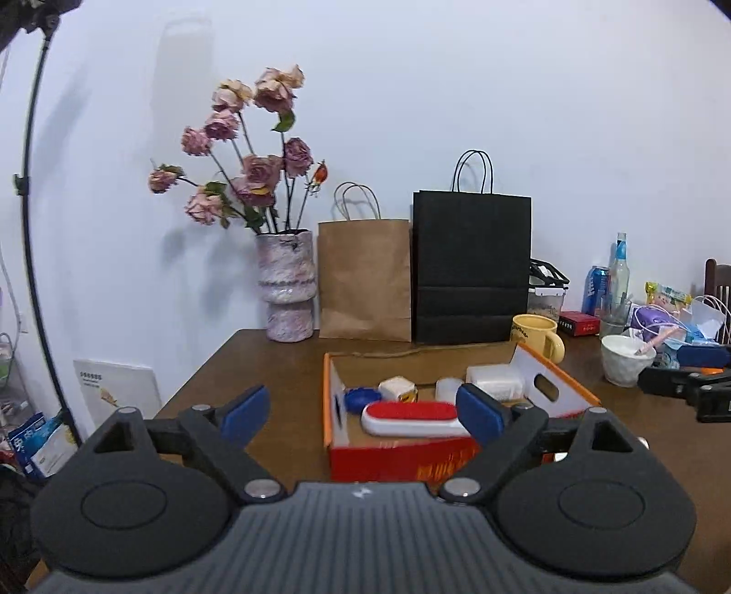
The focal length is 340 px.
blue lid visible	yes
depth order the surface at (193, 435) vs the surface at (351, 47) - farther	the surface at (351, 47)
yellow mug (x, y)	(539, 336)
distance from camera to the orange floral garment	orange floral garment not visible
